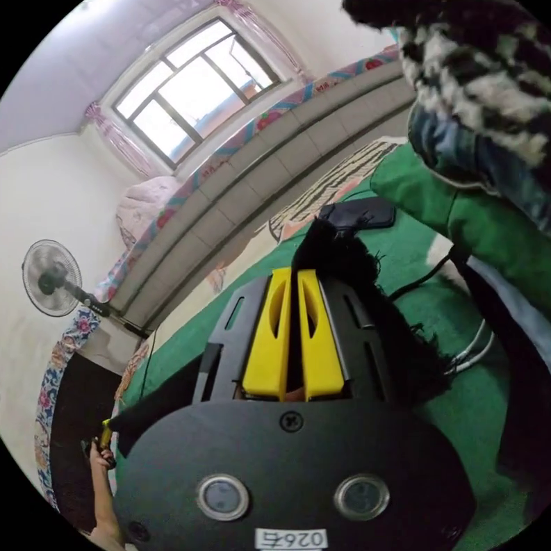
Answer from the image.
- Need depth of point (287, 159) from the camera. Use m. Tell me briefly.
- Looking through the camera, point (287, 159) is about 1.057 metres away.
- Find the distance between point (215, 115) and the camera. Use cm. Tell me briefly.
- From the lens, point (215, 115) is about 224.5 centimetres away.
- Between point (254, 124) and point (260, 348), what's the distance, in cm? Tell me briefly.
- Measured in 3D, the distance from point (254, 124) to point (260, 348) is 121.7 centimetres.
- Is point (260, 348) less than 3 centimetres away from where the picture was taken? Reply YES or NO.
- NO
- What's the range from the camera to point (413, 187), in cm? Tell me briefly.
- The z-distance from the camera to point (413, 187) is 12.4 centimetres.
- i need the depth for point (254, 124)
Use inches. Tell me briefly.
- Relative to the camera, point (254, 124) sits at a depth of 36.0 inches.
